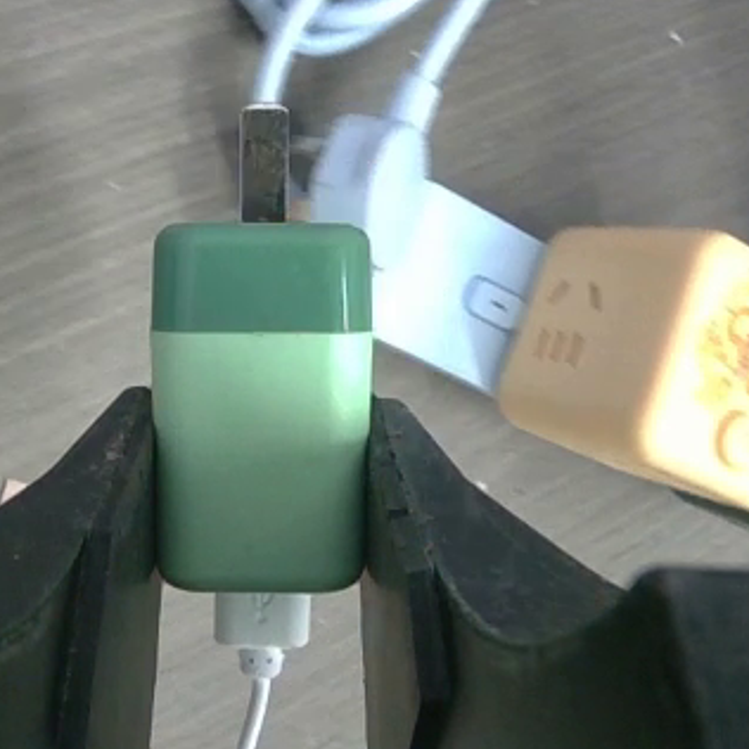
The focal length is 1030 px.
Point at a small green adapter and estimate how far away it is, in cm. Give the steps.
Pixel: (261, 283)
Edges: (261, 223), (261, 591)
Size in pixels = 591 − 223 = 368 px
True size ≈ 4.3 cm
Distance from the camera = focal length × true size ÷ size in pixels = 1030 × 4.3 ÷ 368 = 12.0 cm
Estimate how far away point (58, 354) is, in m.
0.259
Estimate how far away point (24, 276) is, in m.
0.254
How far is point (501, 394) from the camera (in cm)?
27.4
